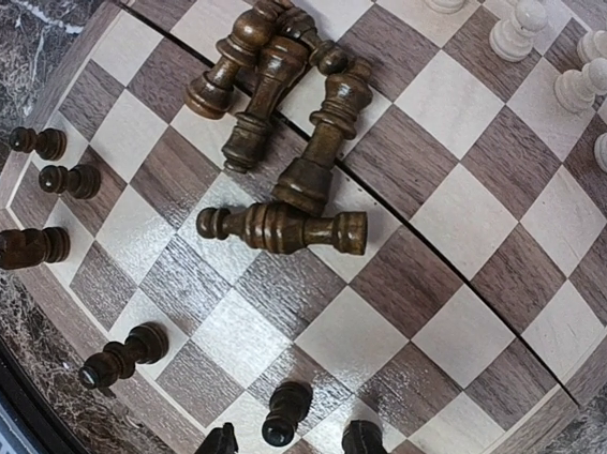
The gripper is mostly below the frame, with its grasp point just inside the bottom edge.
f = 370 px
How much farther forward along the gripper's pointing direction is the dark pawn at pixel (x=145, y=347) than the fingertips (centimetres)? Answer: Approx. 4.3 centimeters.
Could you tell me how far to the left or right the dark pawn at pixel (x=145, y=347) is from the fingers (centimetres)? Answer: 5.7 centimeters left.
